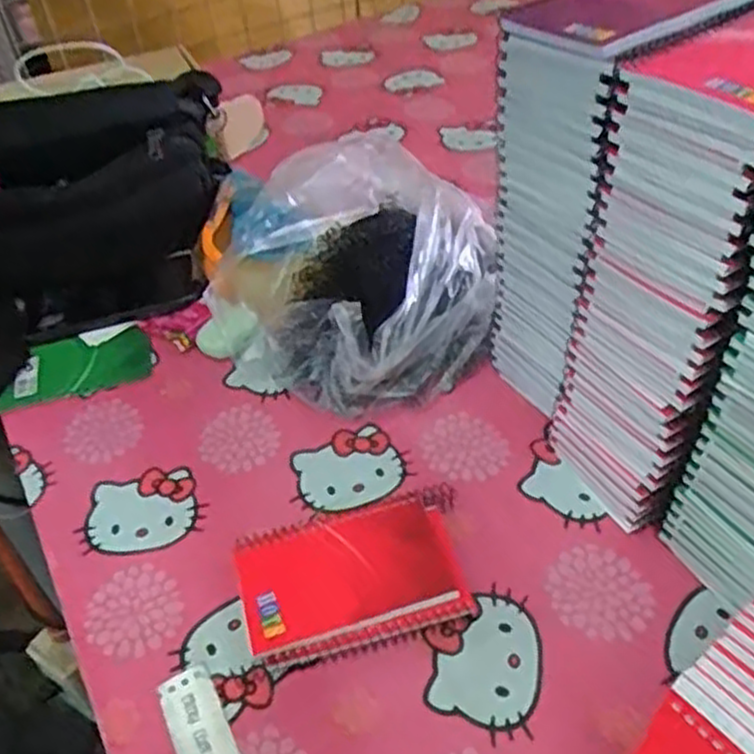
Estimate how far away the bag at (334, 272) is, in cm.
68.7
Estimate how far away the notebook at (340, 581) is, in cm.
51.6
